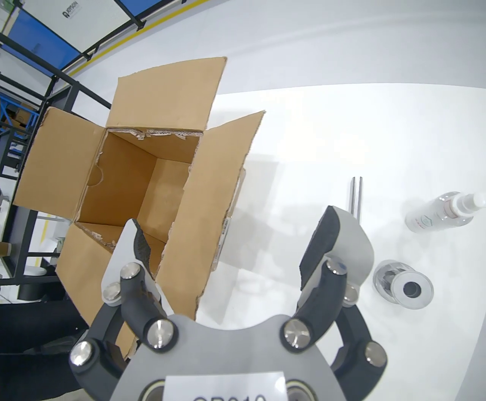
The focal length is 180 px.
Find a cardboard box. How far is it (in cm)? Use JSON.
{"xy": [167, 95], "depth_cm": 31.8}
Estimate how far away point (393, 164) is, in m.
0.292
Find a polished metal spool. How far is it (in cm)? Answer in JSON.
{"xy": [404, 288], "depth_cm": 21.3}
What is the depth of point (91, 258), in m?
0.323
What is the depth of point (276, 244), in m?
0.350
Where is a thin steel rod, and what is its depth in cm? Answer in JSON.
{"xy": [356, 198], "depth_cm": 30.6}
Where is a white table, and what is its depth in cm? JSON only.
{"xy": [341, 125], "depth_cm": 34.0}
